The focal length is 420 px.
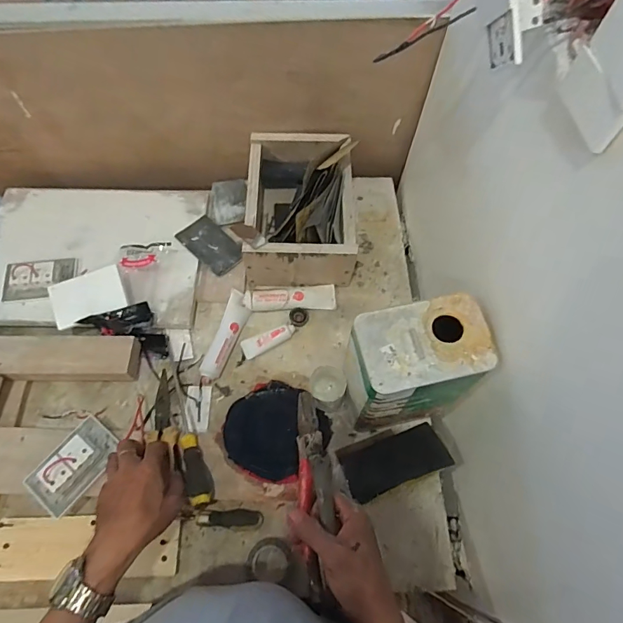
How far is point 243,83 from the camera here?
722 millimetres

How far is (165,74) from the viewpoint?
737 mm

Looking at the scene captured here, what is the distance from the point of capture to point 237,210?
33.99 inches

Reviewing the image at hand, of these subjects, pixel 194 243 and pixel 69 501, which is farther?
pixel 194 243

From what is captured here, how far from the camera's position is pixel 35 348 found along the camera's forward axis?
2.295 ft

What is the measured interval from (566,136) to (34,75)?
2.710ft

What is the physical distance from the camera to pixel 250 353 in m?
0.747

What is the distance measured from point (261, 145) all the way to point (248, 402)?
1.655ft

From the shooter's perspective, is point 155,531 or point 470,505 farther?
point 470,505

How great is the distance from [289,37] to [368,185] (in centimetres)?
35.9

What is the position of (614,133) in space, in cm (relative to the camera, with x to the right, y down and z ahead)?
(23.0, -13.6, 32.2)

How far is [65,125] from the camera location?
2.756ft

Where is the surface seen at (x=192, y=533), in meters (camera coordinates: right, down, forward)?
(-0.177, 0.328, 0.628)

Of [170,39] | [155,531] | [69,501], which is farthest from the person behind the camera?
[170,39]

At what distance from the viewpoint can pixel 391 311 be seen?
53.9 centimetres

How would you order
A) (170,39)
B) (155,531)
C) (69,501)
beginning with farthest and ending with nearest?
1. (170,39)
2. (69,501)
3. (155,531)

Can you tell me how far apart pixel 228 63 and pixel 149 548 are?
2.456ft

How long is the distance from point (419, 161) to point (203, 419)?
624 mm

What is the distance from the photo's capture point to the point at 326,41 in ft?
2.225

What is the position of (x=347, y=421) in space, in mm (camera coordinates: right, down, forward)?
(60, 184, 709)

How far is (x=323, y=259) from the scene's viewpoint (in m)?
0.726

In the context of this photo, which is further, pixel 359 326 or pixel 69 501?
pixel 69 501

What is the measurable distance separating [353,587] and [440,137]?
25.94 inches
